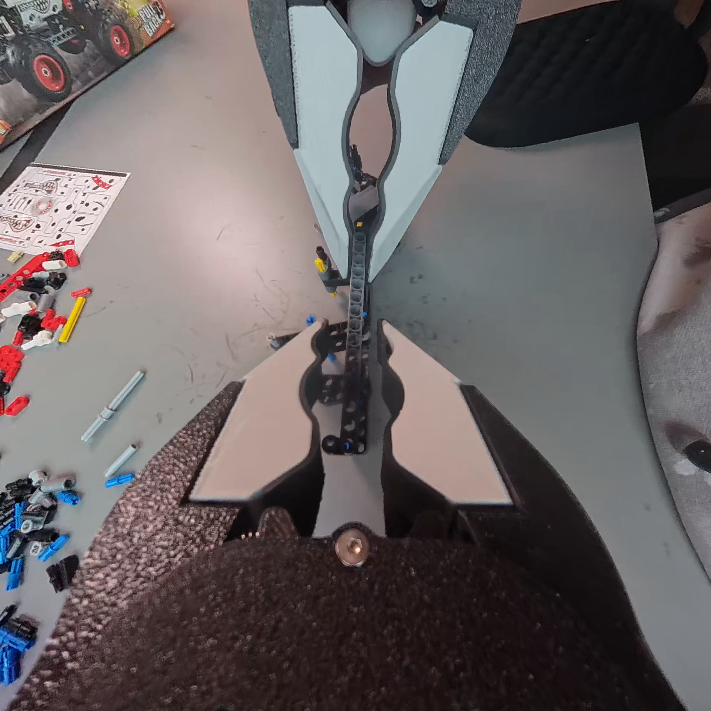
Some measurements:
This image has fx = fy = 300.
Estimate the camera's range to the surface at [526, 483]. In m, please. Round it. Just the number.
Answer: 0.07
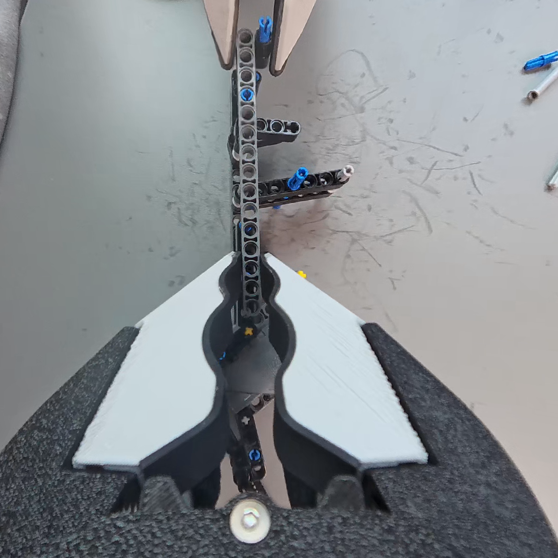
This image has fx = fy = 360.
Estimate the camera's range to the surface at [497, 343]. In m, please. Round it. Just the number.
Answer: 0.19
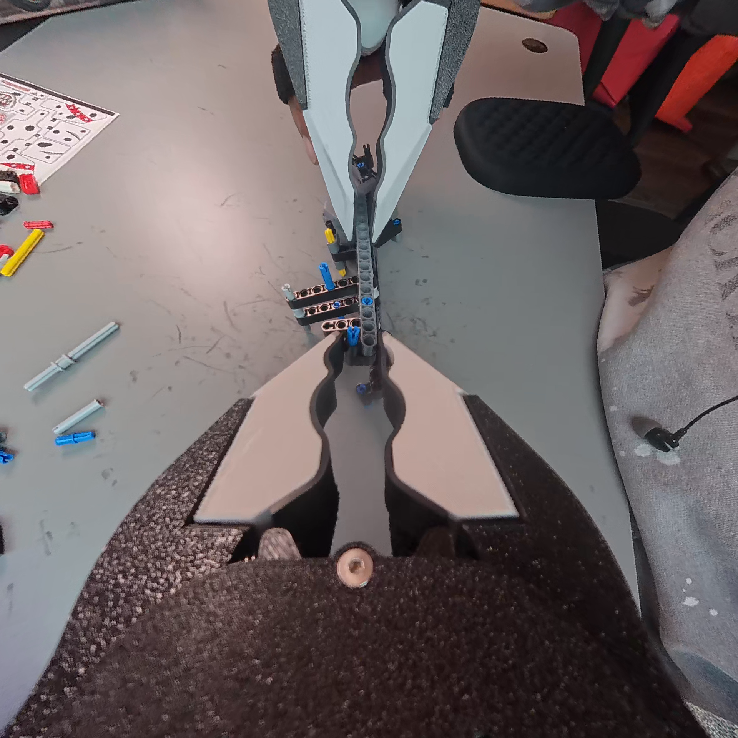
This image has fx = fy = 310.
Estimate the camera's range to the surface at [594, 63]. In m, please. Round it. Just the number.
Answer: 0.67
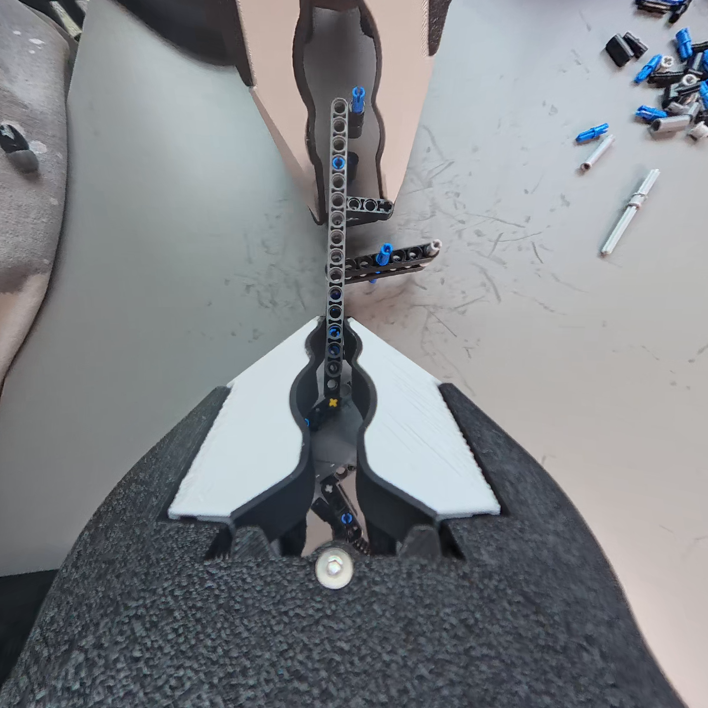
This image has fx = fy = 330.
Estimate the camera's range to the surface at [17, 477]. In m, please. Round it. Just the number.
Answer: 0.19
